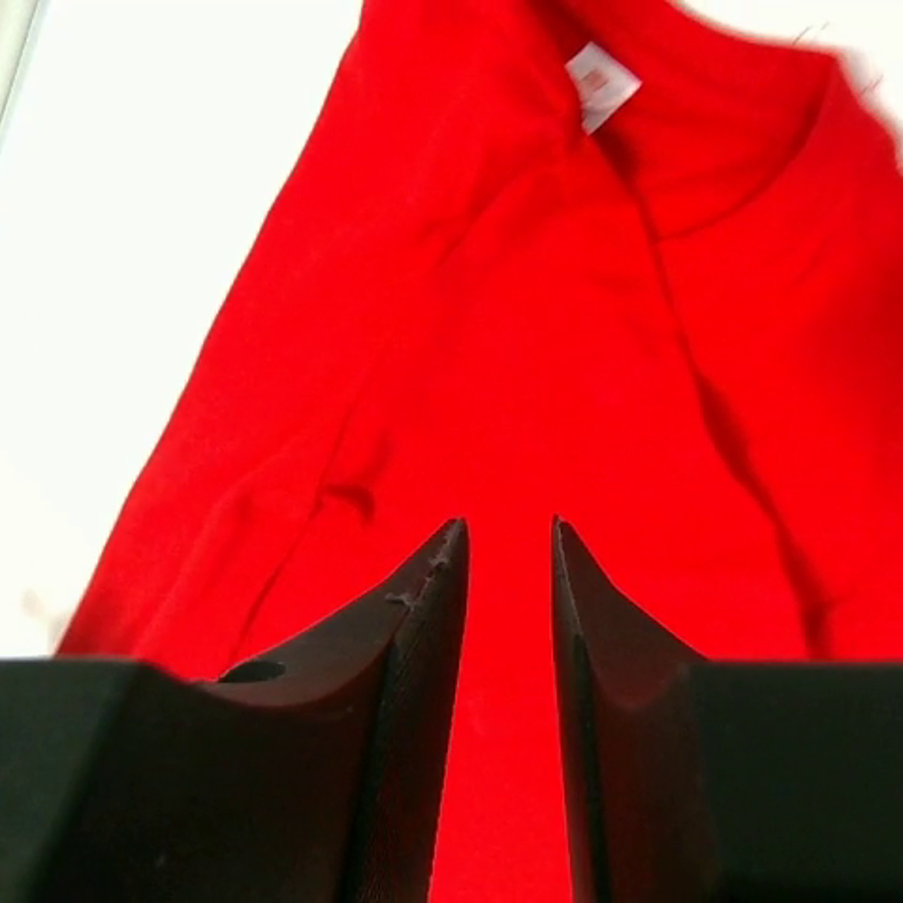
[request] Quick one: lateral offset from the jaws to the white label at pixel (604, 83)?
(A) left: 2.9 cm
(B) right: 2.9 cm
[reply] (B) right: 2.9 cm
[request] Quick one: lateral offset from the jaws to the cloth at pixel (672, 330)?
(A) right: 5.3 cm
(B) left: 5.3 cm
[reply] (A) right: 5.3 cm
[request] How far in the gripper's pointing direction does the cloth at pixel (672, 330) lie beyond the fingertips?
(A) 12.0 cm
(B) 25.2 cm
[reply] (A) 12.0 cm
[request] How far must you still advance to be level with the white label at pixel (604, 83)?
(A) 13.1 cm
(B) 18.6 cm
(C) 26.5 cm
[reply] (B) 18.6 cm
